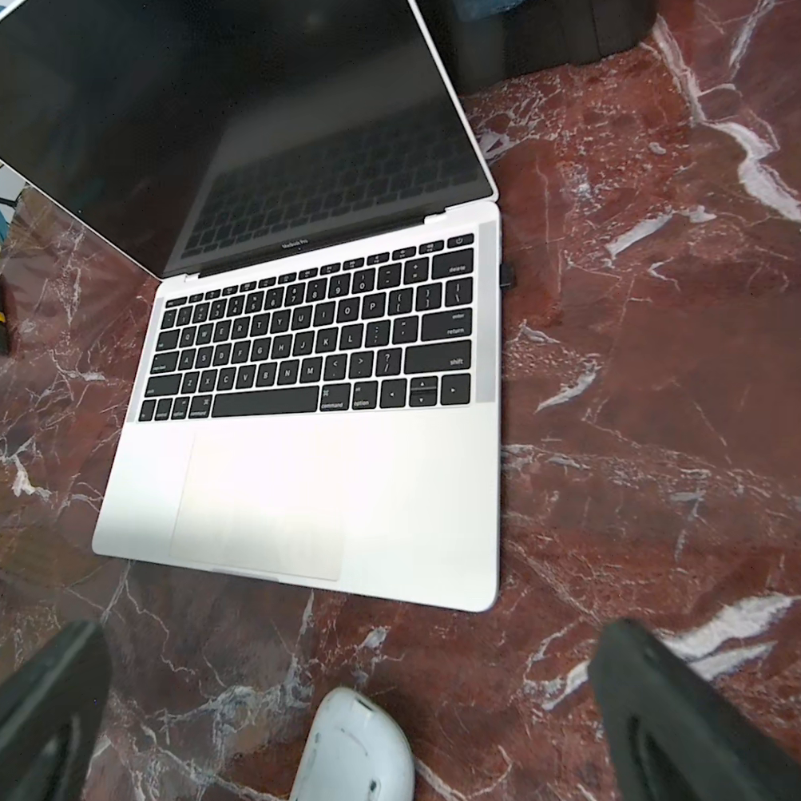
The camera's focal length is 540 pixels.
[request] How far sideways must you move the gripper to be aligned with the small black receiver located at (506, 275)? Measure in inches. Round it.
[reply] Close to 3 inches right.
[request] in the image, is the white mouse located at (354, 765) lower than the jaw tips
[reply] Yes.
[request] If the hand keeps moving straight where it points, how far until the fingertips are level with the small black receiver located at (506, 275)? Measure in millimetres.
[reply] Around 228 millimetres to go.
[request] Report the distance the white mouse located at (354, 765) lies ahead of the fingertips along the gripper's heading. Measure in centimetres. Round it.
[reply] 7 centimetres along the approach axis.
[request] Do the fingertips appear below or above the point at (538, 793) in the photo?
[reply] In the photo, the fingertips are above the point at (538, 793).
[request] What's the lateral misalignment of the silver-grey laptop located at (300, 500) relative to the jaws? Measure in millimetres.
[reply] Best guess: 31 millimetres left.
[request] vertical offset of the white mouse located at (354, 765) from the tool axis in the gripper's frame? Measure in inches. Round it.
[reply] It's 7 inches down.
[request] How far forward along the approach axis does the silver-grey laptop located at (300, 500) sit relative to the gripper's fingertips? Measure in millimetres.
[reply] Still 184 millimetres.
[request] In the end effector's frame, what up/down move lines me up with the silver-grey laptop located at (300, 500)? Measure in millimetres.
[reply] Shift 135 millimetres down.
